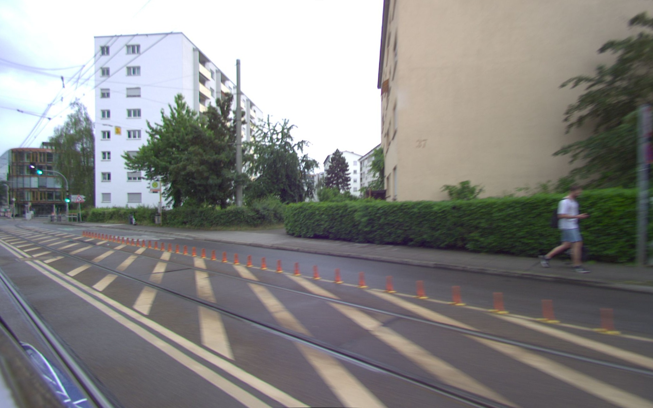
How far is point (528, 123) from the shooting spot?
491 inches

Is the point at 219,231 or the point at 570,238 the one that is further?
the point at 219,231

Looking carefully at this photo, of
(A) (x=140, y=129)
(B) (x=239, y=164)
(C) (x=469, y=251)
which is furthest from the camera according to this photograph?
(A) (x=140, y=129)

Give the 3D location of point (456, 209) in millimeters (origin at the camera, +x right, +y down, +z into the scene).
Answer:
(4401, 205, 11032)

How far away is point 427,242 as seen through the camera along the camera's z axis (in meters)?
11.4

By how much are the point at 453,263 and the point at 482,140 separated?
20.0ft

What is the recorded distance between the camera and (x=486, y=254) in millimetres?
9949

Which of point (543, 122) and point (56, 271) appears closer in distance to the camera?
point (56, 271)

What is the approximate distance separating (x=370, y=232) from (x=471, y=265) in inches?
188

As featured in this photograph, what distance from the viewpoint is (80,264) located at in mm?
9576

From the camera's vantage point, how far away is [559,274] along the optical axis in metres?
7.18

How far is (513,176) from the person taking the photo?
12514mm

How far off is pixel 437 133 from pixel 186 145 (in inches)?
854

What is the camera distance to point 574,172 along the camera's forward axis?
12257mm

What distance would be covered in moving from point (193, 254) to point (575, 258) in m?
10.8

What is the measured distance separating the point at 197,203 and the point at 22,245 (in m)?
12.4

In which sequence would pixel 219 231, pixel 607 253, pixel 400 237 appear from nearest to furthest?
pixel 607 253
pixel 400 237
pixel 219 231

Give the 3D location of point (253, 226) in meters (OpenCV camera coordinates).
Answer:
(-4.49, 1.55, 22.58)

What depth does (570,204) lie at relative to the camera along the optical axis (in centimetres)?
748

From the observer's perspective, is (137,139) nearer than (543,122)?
No

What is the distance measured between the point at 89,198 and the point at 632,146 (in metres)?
58.1

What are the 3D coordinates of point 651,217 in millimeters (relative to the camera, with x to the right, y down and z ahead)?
(6228, 261, 6411)

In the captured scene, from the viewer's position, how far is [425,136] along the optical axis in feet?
42.6
